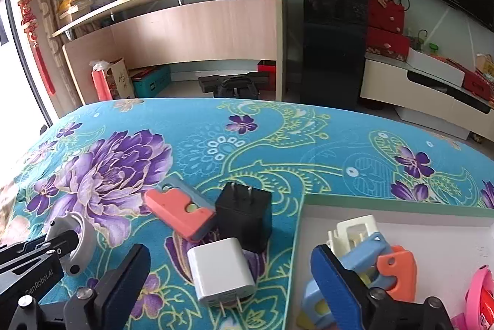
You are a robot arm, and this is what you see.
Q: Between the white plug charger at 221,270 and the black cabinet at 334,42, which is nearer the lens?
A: The nearer one is the white plug charger.
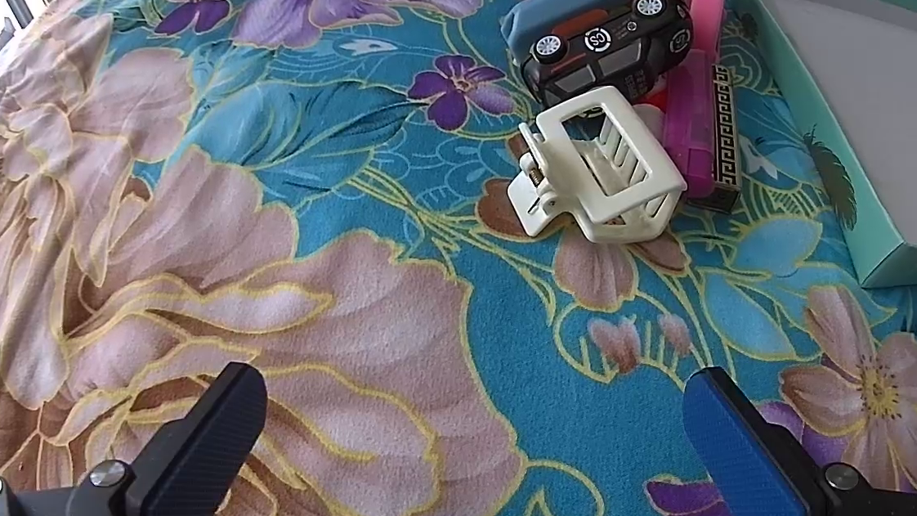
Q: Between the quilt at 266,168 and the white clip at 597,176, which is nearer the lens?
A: The nearer one is the white clip.
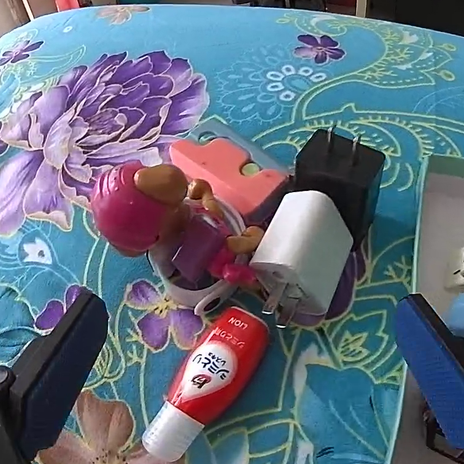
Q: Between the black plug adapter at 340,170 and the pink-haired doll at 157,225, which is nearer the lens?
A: The nearer one is the pink-haired doll.
